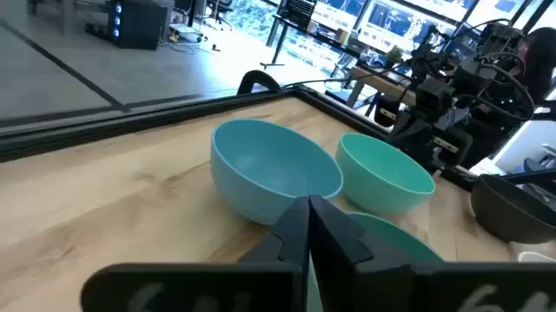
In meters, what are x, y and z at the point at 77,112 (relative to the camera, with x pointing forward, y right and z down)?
(1.804, -1.315, -0.303)

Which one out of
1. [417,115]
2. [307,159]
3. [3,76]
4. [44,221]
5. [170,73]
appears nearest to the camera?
[44,221]

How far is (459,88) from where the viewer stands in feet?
1.626

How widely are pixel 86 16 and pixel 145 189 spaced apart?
3.948m

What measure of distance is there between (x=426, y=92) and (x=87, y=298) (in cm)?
54.0

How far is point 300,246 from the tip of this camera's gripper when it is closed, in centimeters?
4.5

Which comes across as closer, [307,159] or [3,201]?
[3,201]

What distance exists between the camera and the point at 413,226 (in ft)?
1.422

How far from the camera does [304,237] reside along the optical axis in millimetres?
70

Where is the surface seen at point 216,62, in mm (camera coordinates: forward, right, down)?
(3881, -886, -1331)

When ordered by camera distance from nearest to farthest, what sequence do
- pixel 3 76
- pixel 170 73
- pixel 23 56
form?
1. pixel 3 76
2. pixel 23 56
3. pixel 170 73

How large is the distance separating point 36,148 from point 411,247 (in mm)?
383

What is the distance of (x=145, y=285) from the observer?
0.035m

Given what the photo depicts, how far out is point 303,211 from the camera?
0.088 metres

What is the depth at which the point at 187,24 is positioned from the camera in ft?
15.138

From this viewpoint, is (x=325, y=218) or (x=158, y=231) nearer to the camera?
(x=325, y=218)

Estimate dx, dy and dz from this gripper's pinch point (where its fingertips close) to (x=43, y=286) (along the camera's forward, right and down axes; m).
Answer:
(0.078, -0.171, 0.067)

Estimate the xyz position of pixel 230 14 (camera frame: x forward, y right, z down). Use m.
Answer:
(5.283, -0.948, -2.737)

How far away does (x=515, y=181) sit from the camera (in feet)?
2.021

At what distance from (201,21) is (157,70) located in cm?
259.7

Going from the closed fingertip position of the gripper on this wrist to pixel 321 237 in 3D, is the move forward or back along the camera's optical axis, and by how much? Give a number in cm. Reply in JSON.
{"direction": "back", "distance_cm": 2.8}

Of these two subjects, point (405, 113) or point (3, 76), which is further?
point (3, 76)

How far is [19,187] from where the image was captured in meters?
0.242

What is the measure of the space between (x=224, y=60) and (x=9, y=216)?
425.0cm

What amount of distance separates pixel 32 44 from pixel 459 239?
323.3cm

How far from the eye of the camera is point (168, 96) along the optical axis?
8.162 feet

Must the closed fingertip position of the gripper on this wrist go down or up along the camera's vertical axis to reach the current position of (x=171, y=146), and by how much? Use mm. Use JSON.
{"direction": "up", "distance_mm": 35}
